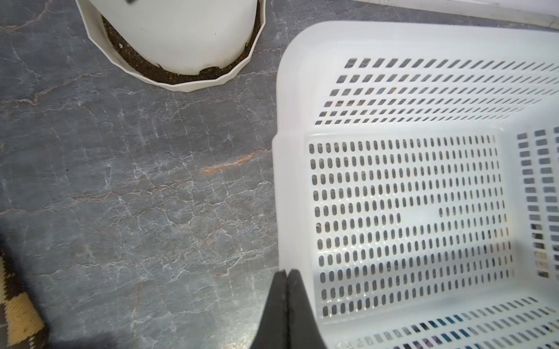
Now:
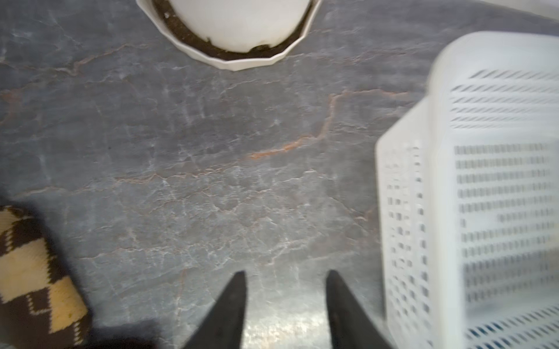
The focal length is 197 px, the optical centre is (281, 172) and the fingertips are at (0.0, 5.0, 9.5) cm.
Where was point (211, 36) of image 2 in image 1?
[159, 62]
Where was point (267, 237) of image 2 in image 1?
[222, 248]
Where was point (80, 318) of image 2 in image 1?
[35, 333]
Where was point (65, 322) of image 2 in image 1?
[21, 336]
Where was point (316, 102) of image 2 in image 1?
[268, 116]
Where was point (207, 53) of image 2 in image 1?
[157, 78]
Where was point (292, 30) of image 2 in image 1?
[240, 51]
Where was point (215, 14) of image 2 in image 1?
[153, 43]
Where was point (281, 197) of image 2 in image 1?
[236, 208]
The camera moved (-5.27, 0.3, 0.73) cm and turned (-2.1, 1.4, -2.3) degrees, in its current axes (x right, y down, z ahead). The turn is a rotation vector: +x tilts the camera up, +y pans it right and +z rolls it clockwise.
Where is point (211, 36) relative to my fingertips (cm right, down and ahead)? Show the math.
In image 1: (159, 62)
Lens distortion: small
With the camera's turn undone = (159, 62) rotated by (2.1, -1.4, 2.3) degrees = (154, 45)
Shift in x = 154 - 211 = -57 px
Pixels from centre = 154 - 281 = -127 px
Depth = (focal length × move right - pixels from centre × move ahead) / shift = (197 × (-5.27) - (-127) × 0.73) / (-57) = (-1038.19 - (-92.71)) / (-57) = -945.48 / (-57) = 16.6 cm
Right of the camera ≈ -6.0 cm
Down from the camera ≈ -10.8 cm
From the fingertips = (right, down, depth) - fingertips = (-6.0, -10.8, 16.6) - (0.0, 5.0, 9.5) = (-6.0, -15.8, 7.1) cm
Between the fingers? no
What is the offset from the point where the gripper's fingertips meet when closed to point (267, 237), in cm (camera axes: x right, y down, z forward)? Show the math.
In image 1: (222, 248)
Lens distortion: small
With the camera's turn undone = (222, 248) rotated by (2.1, -1.4, 2.3) degrees = (215, 238)
Shift in x = 215 - 267 = -52 px
Pixels from centre = 215 - 281 = -66 px
Depth = (focal length × move right - pixels from centre × move ahead) / shift = (197 × (-5.27) - (-66) × 0.73) / (-52) = (-1038.19 - (-48.18)) / (-52) = -990.01 / (-52) = 19.0 cm
Right of the camera ≈ -1.3 cm
Down from the camera ≈ 6.0 cm
From the fingertips = (right, down, depth) - fingertips = (-1.3, 6.0, 19.0) - (0.0, 5.0, 9.5) = (-1.3, 1.0, 9.5) cm
Between the fingers? no
